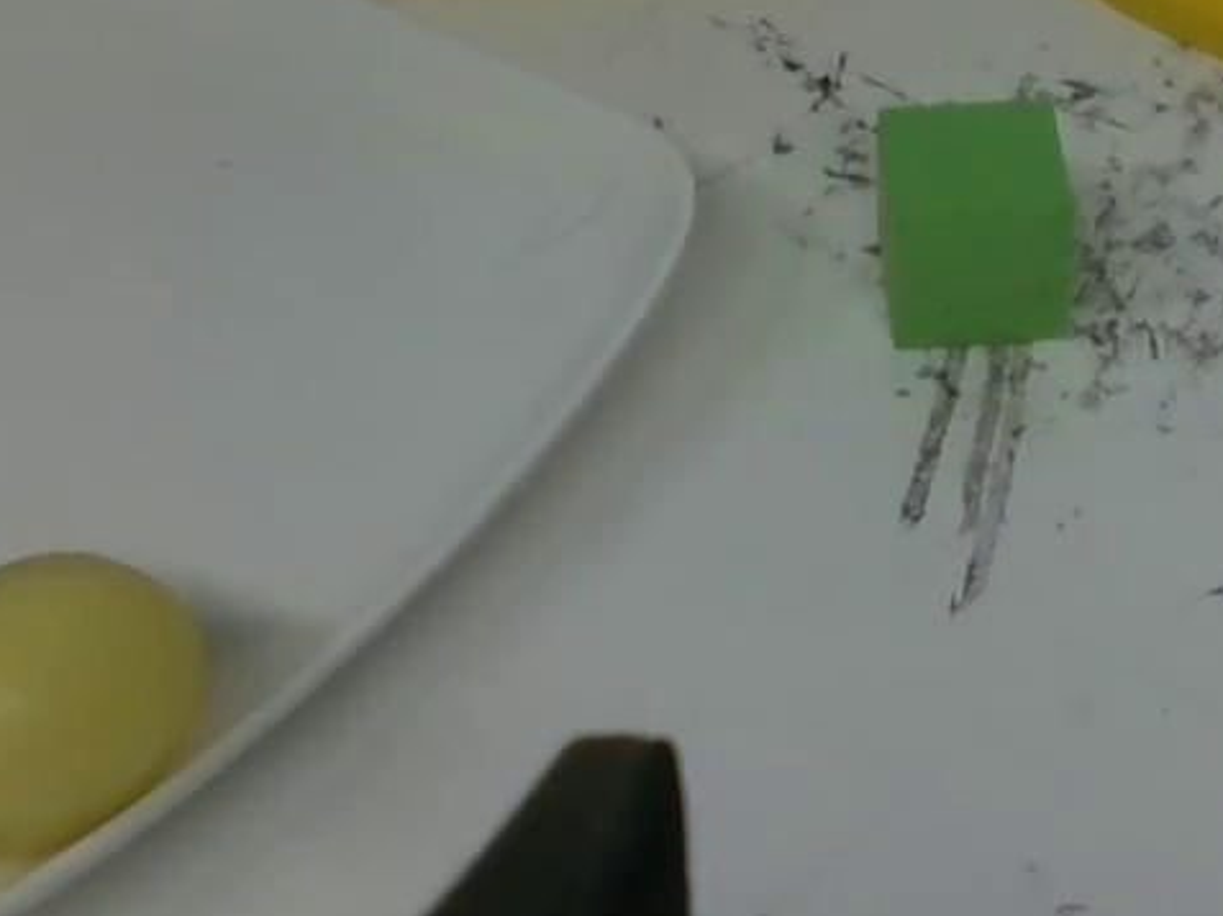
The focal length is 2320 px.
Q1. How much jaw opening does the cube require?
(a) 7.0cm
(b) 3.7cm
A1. (b) 3.7cm

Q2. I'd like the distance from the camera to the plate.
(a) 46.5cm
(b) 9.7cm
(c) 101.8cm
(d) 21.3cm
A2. (a) 46.5cm

